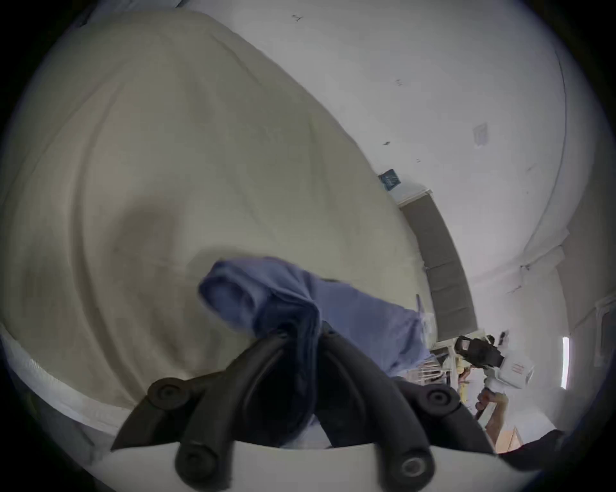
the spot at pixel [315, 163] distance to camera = 33.7 centimetres
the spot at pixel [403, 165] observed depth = 116.8 centimetres
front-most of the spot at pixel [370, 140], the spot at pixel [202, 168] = The spot at pixel [202, 168]
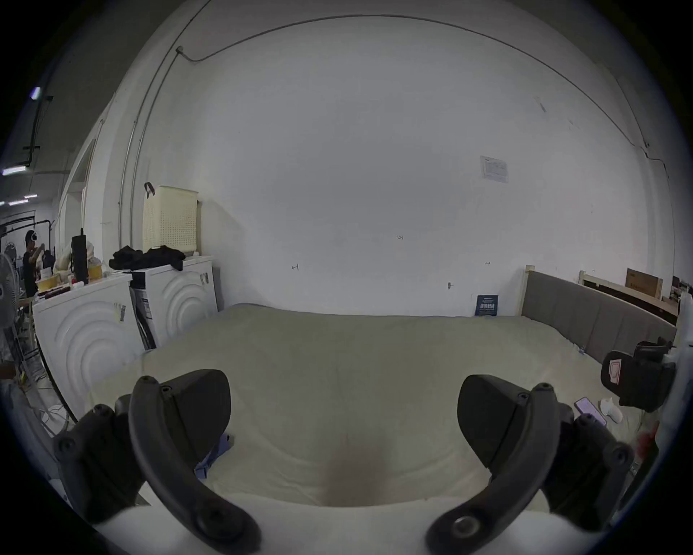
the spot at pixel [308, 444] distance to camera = 36.1 centimetres
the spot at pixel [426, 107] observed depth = 97.7 centimetres
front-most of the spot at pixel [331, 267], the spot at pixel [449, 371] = The spot at pixel [449, 371]
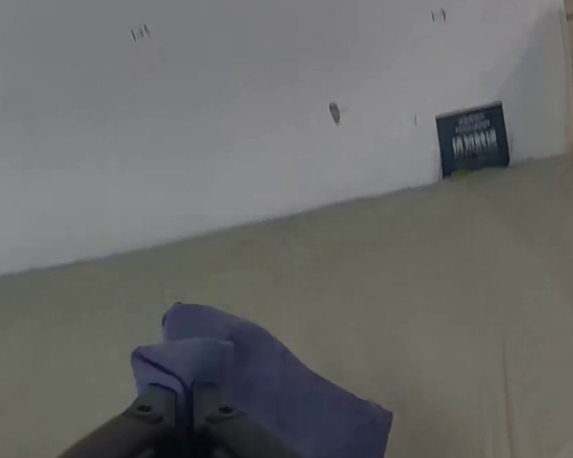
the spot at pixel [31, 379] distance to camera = 52.8 centimetres
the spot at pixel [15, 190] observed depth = 85.8 centimetres
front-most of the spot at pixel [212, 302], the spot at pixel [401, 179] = The spot at pixel [212, 302]
